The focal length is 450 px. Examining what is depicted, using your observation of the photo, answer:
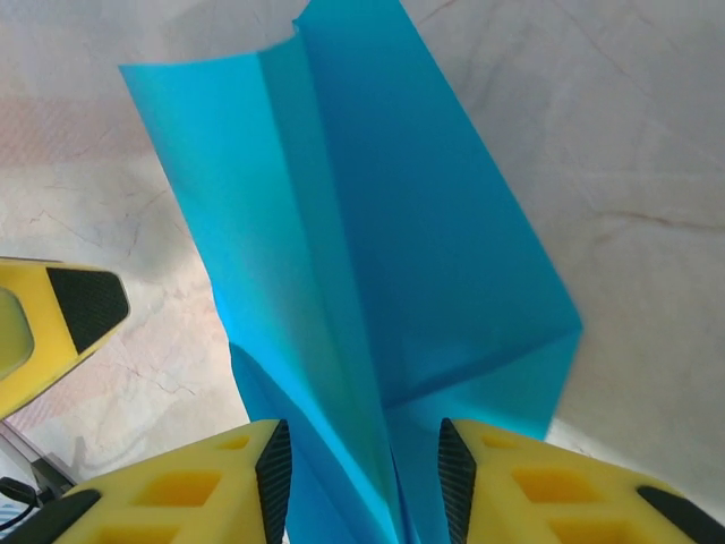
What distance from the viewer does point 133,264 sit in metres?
0.195

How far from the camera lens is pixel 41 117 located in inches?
8.10

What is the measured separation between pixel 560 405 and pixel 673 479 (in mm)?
23

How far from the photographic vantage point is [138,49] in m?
0.146

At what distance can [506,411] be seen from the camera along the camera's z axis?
0.101 m

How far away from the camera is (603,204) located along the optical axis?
7.9cm

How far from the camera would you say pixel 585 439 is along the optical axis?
0.094m

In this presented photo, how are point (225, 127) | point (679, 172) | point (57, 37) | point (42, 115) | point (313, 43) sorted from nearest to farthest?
point (679, 172)
point (313, 43)
point (225, 127)
point (57, 37)
point (42, 115)

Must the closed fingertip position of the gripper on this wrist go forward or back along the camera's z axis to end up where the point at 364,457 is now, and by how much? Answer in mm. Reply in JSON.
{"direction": "forward", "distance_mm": 28}

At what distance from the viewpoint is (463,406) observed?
0.348 feet

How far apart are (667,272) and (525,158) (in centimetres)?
3.2

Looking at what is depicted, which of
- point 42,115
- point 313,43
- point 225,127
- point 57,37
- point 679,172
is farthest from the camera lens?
point 42,115

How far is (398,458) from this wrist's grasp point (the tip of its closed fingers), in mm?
32

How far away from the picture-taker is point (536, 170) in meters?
0.084

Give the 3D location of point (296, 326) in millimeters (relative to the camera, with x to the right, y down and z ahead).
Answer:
(-17, 15, 127)

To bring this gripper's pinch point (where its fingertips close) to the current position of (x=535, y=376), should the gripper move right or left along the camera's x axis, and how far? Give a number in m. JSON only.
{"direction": "right", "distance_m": 0.037}

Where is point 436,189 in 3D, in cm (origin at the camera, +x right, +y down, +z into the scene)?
(1.7, -1.8, 9.6)

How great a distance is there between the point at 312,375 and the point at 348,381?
0.045 ft

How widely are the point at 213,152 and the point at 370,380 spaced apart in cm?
7.9

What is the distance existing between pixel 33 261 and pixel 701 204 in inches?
6.93

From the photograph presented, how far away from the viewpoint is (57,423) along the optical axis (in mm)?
361

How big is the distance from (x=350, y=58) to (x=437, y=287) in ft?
0.179

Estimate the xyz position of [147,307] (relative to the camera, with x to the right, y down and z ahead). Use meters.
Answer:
(-0.094, 0.015, 0.198)

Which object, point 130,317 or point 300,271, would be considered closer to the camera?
point 300,271

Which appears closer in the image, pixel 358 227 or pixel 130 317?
pixel 358 227

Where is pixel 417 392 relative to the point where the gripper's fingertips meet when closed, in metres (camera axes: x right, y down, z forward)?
(0.014, -0.005, 0.019)

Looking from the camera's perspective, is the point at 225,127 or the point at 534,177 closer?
the point at 534,177
